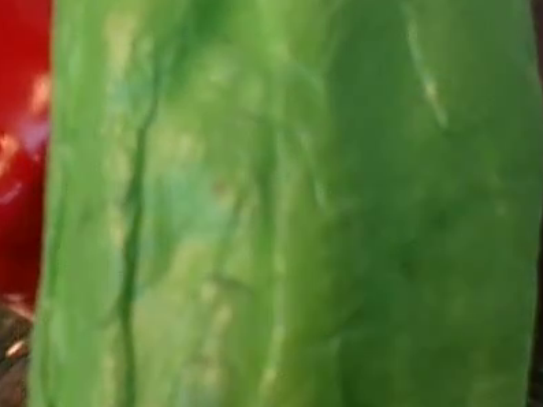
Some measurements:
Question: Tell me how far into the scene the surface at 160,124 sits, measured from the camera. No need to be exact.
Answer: Approximately 4 inches

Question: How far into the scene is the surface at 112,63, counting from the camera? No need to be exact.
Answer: Approximately 4 inches

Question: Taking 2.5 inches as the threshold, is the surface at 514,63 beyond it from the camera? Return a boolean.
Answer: True

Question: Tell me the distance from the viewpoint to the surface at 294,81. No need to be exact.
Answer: Approximately 4 inches

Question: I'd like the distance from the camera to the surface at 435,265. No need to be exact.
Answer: Approximately 4 inches

